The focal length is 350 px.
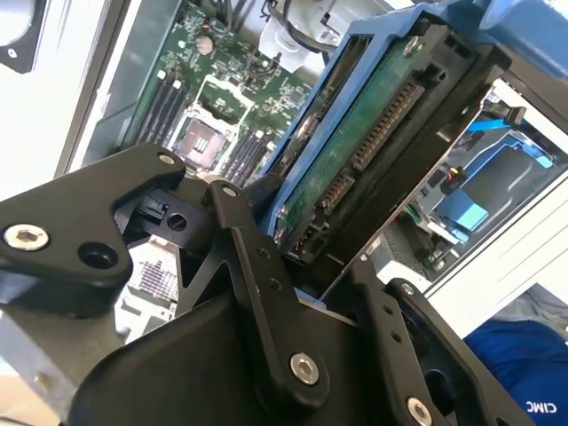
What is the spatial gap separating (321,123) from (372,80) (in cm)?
3.1

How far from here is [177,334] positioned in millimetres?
68

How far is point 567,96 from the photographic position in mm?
296

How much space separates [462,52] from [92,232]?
9.9cm

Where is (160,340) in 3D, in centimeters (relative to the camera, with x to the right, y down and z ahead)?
(-2.3, 2.4, 6.5)

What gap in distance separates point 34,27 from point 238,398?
1.842 ft

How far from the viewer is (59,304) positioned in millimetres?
63

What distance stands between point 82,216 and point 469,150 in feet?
1.22

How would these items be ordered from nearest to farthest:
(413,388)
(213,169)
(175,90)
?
(413,388), (175,90), (213,169)

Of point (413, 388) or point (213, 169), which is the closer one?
point (413, 388)

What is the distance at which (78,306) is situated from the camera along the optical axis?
65mm

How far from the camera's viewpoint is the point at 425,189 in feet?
1.30

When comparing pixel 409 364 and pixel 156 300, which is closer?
pixel 409 364

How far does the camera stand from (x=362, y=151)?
0.345ft

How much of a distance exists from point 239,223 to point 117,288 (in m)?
0.04

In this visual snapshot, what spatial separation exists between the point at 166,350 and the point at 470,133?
381 mm

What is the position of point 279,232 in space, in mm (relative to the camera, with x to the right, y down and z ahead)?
(-1, 8, 128)

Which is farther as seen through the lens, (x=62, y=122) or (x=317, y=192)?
(x=62, y=122)

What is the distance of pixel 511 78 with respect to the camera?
292 mm

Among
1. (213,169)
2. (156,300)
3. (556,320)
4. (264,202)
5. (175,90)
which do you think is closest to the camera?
(264,202)

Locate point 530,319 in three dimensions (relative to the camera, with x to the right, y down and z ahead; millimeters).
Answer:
(772, 336, 1083)

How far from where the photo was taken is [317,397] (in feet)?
0.20

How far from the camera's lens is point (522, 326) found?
1085 mm
